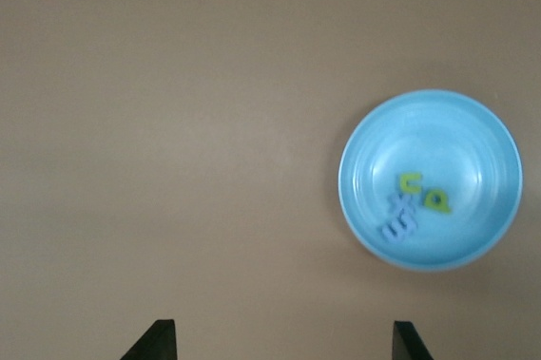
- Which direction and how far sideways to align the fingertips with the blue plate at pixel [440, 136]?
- Roughly 16.3 cm right for the blue plate at pixel [440, 136].
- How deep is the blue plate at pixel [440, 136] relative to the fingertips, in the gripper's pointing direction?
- That'd be 26.9 cm.
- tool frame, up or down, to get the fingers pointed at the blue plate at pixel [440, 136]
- In the gripper's frame, pointing straight at the blue plate at pixel [440, 136] requires the gripper to move up.
